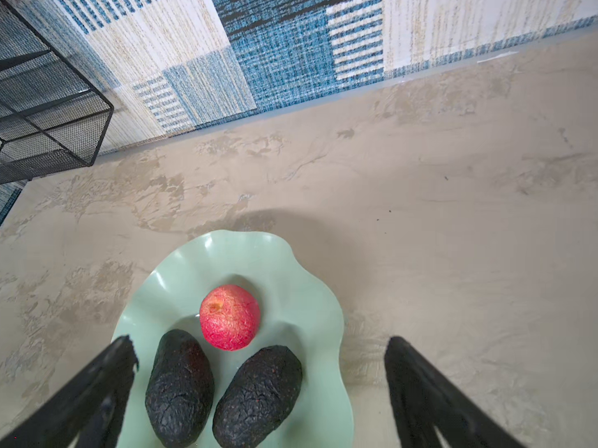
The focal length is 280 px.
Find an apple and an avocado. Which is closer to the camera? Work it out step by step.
Apple: at (229, 315), depth ≈ 26.0 cm
Avocado: at (257, 402), depth ≈ 21.8 cm
Depths: 21.8 < 26.0
Answer: avocado
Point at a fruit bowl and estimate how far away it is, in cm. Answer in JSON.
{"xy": [251, 260], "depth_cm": 29.3}
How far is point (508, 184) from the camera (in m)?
0.278
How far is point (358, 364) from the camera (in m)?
0.246
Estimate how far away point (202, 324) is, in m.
0.271
